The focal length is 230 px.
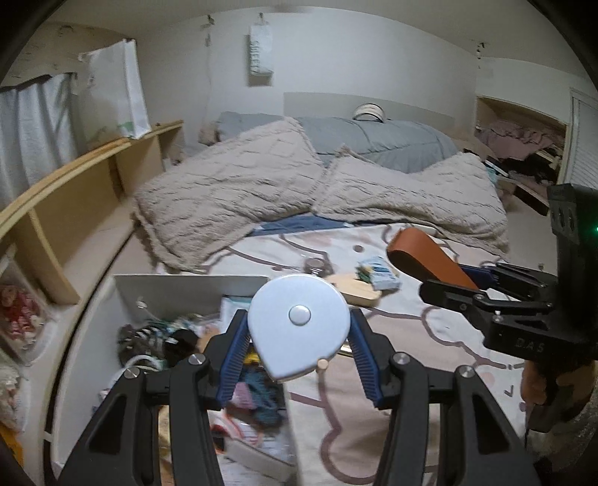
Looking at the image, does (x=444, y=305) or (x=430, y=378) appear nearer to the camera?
(x=430, y=378)

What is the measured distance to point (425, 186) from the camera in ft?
2.242

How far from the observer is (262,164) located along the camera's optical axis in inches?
27.44

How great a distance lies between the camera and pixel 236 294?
338 millimetres

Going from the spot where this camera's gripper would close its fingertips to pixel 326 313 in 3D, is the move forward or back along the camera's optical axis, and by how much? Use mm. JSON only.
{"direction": "back", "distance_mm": 22}

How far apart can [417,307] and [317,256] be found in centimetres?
25.3

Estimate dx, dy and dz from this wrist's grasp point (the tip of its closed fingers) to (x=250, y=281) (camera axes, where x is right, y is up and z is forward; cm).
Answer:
(-6.6, 0.0, 19.8)

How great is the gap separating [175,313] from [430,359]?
43.4 cm

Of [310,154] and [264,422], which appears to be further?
[310,154]

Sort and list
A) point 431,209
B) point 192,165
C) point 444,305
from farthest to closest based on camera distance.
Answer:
1. point 192,165
2. point 431,209
3. point 444,305

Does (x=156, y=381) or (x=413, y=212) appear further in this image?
(x=413, y=212)

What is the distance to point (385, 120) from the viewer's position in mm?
924

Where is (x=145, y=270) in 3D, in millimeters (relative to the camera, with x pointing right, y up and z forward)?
(-380, -31, 491)

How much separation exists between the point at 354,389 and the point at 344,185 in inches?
23.23

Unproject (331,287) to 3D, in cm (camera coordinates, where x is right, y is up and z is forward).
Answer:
(1.8, -1.5, 11.7)

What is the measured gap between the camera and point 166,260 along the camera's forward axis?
0.451 meters

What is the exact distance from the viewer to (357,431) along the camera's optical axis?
23.3 cm

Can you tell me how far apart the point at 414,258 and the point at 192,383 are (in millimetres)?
160

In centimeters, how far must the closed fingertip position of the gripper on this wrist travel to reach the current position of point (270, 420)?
14.0

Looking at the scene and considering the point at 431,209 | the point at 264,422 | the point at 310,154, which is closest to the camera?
the point at 264,422

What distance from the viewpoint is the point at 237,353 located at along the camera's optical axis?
0.090 meters

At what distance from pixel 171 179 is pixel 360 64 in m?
1.146

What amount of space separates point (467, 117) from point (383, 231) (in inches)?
57.49

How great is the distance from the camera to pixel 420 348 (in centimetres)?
33.2

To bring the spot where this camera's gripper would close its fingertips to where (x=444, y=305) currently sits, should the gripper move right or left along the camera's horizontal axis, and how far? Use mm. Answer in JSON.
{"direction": "right", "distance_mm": 109}

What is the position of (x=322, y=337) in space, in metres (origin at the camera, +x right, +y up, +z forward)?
(0.012, -0.037, 0.101)

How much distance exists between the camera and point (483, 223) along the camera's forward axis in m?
0.527
